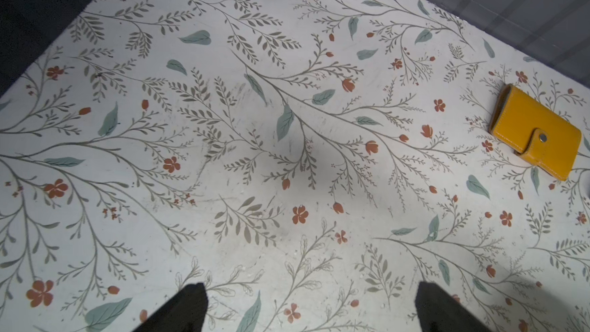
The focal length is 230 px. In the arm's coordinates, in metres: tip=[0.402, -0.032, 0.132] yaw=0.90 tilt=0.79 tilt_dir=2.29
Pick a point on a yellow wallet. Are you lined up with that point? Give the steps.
Yellow wallet: at (544, 138)
Going straight down, the gripper lands at: (285, 266)
Error right in the picture ≈ 0.300 m
Error up in the picture ≈ 0.128 m
Picture right, in the arm's axes = (cos(yaw), sin(yaw)) = (cos(0.90), sin(0.90)) = (0.622, 0.783)
Picture up, in the arm's axes = (-sin(yaw), cos(yaw)) = (-0.783, 0.622)
Move = error right * picture right + error up * picture up = 0.300 * (0.622, 0.783) + 0.128 * (-0.783, 0.622) = (0.086, 0.315) m
Goal = tip + move = (0.402, -0.032) + (0.086, 0.315) = (0.488, 0.283) m
Length of the move = sqrt(0.086^2 + 0.315^2) = 0.327 m
Lined up (within 0.02 m)? 0.327 >= 0.02, so no
